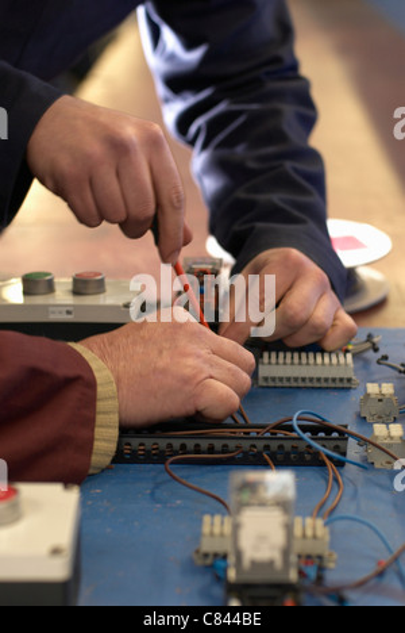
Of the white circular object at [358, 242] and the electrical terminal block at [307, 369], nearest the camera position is the electrical terminal block.
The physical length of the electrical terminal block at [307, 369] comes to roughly 7 cm.
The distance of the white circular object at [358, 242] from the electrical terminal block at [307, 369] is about 25 cm.
